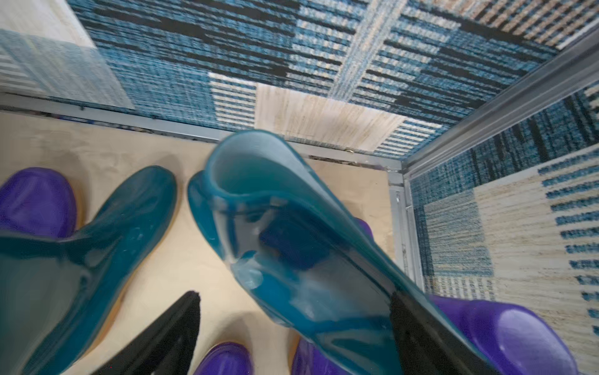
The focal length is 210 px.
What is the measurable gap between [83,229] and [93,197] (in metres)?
0.11

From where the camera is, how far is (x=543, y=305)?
253 mm

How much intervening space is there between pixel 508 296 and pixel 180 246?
1.548ft

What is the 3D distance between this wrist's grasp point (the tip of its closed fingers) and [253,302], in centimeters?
25.6

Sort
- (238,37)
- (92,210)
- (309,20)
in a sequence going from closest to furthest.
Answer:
(309,20) < (238,37) < (92,210)

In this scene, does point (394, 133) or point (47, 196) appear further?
point (394, 133)

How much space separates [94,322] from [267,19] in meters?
0.37

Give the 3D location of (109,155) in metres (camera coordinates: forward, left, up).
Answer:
(0.339, 0.301, 0.045)

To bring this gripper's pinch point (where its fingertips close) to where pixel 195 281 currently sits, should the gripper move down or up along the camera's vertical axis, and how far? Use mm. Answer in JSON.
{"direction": "down", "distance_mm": 81}

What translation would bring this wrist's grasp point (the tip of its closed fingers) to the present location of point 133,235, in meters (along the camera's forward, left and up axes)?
(0.167, 0.204, -0.007)

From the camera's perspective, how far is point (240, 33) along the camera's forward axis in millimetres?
254

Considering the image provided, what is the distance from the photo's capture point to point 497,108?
11.99 inches

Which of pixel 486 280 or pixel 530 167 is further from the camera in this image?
pixel 486 280

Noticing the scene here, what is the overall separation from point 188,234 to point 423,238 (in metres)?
0.45

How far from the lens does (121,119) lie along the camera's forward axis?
374 mm

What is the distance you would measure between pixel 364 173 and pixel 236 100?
0.896ft

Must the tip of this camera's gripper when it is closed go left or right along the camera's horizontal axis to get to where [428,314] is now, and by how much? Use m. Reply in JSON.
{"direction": "right", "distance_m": 0.048}

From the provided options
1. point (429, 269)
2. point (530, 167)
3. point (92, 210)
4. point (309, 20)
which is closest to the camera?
point (309, 20)

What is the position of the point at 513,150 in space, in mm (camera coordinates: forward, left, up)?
(302, -312, 47)

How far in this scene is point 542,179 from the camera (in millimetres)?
266

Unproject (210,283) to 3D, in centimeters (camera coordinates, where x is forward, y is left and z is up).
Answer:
(31.2, 12.7, -13.5)

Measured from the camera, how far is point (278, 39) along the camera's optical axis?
25.7cm

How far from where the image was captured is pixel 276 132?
1.377ft

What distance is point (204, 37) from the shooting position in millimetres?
260

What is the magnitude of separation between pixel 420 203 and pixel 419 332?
44.7 cm

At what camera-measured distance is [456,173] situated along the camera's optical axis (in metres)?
0.38

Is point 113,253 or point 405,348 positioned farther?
point 113,253
